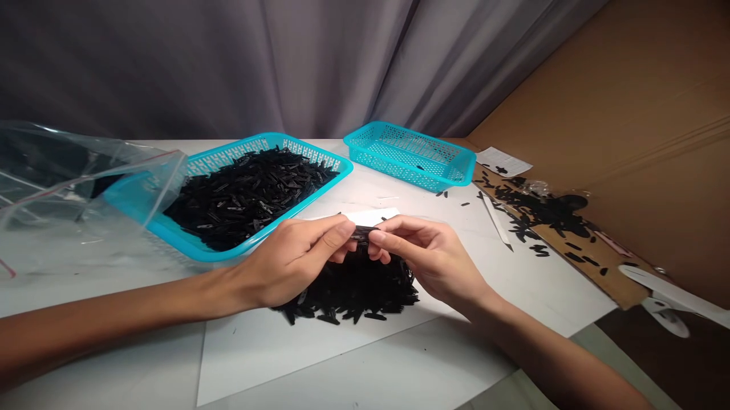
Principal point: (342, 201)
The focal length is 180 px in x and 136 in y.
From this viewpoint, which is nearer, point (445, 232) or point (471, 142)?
point (445, 232)

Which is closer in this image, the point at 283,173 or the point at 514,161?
the point at 283,173

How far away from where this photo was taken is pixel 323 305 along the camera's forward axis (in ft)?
0.684

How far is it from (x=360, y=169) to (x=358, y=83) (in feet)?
0.736

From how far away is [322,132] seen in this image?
0.484 metres

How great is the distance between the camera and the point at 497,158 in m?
0.516

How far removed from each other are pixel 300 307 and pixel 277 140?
0.370 metres

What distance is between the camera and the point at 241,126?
1.377 feet

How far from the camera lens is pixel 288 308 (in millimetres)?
202

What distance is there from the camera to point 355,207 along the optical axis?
33.2 cm

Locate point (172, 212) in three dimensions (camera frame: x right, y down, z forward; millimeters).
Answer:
(-227, 20, 237)

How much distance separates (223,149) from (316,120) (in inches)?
10.53

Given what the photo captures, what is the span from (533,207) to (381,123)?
44.0 centimetres

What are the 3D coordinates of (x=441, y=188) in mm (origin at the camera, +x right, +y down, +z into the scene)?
(212, -38, 387)

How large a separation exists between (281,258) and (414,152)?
488 mm

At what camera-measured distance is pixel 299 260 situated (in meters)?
0.129

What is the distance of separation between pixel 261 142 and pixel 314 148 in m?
0.103

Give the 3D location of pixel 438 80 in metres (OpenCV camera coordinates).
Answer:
(0.210, -0.353, 0.390)

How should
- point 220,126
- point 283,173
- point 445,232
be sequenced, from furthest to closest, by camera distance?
point 220,126 → point 283,173 → point 445,232

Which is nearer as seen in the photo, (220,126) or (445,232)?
(445,232)

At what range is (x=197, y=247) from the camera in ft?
0.592

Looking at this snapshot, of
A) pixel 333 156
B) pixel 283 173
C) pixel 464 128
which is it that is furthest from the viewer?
pixel 464 128

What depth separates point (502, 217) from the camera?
0.366m
